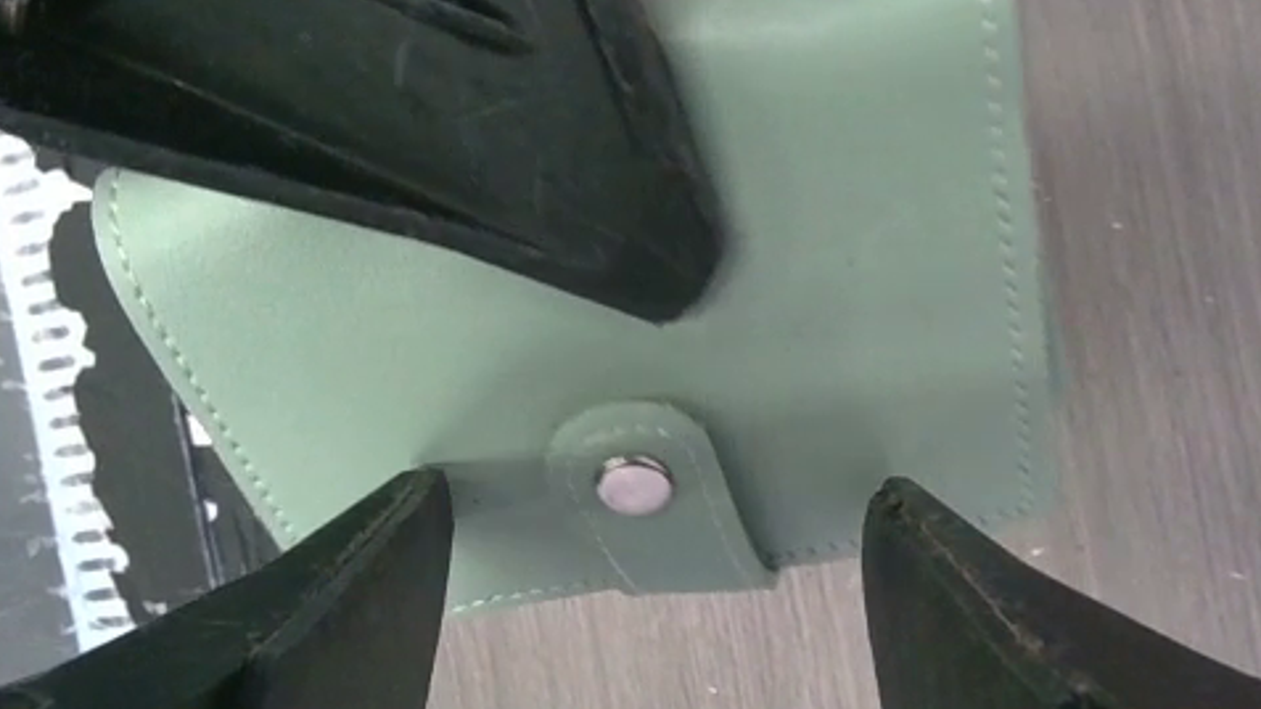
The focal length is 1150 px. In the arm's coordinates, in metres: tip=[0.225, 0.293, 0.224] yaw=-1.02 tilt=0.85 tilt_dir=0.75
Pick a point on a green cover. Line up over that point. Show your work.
Green cover: pixel (360, 353)
Spot straight below the gripper: (648, 499)
Offset right in the image ≈ -0.030 m
Offset up in the image ≈ 0.020 m
Image right, in the arm's axes = (cos(yaw), sin(yaw)) = (cos(-1.02), sin(-1.02)) = (0.523, -0.852)
Image up, in the arm's axes = (-sin(yaw), cos(yaw)) = (0.852, 0.523)
Move = offset right * image right + offset up * image up = -0.030 * (0.523, -0.852) + 0.020 * (0.852, 0.523) = (0.001, 0.036) m
Goal = tip + move = (0.225, 0.293) + (0.001, 0.036) = (0.226, 0.329) m
Distance to move = sqrt(0.001^2 + 0.036^2) = 0.036 m
Lined up already (within 0.02 m)? 0.036 >= 0.02, so no
